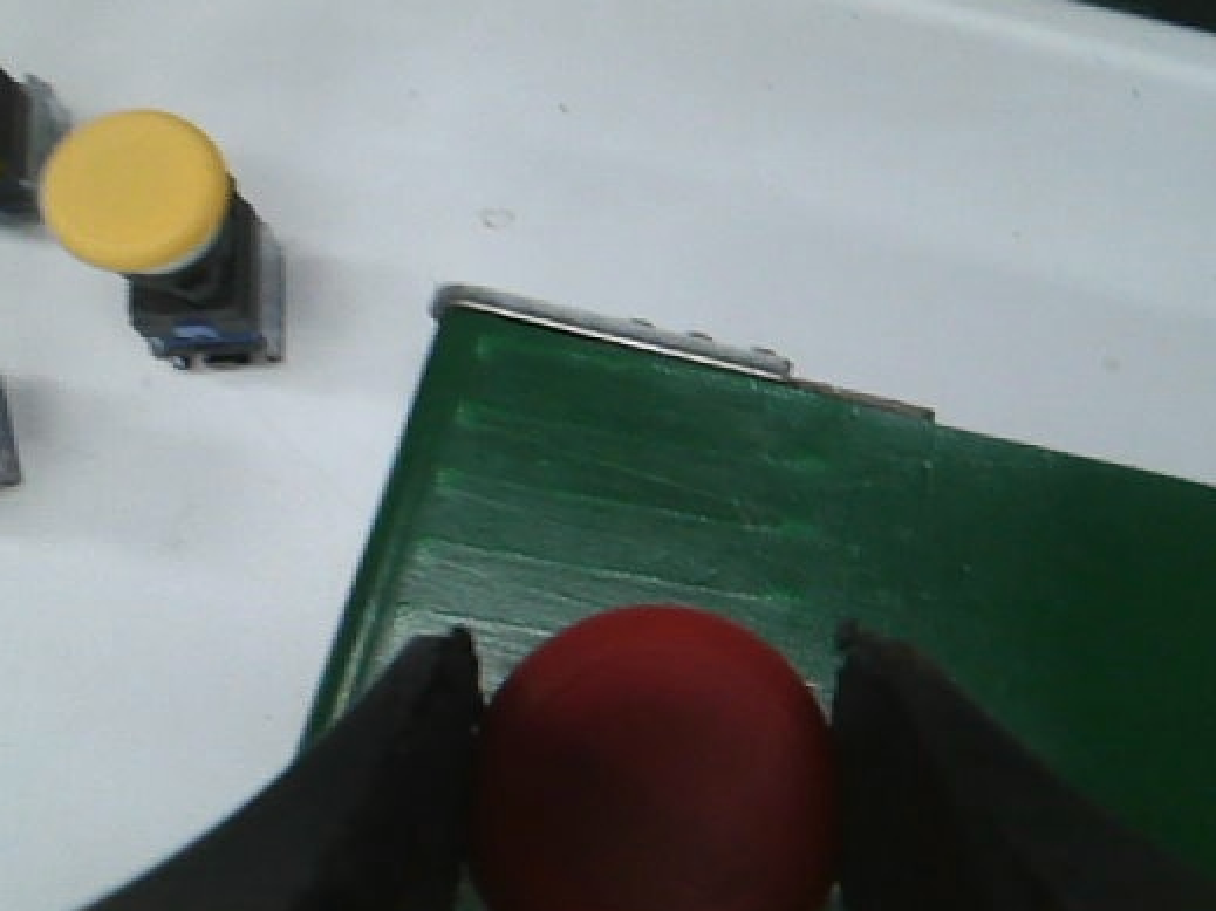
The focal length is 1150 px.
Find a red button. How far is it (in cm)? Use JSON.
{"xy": [652, 809], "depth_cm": 11.3}
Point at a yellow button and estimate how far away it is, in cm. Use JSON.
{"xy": [137, 179], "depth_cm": 24.8}
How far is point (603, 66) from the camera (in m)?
0.34
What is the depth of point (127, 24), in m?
0.34
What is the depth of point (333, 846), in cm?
7.9
